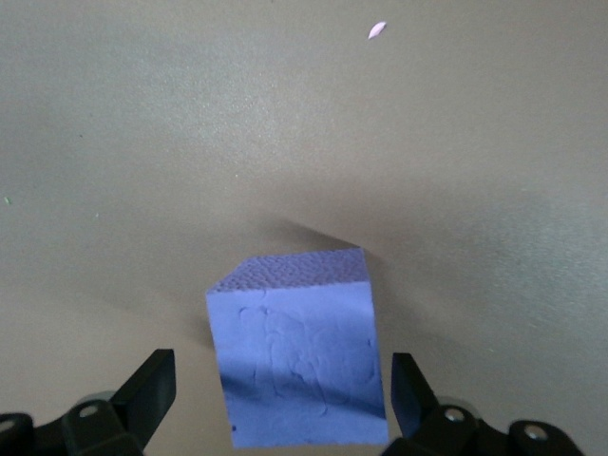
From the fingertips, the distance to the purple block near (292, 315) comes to 48 mm.
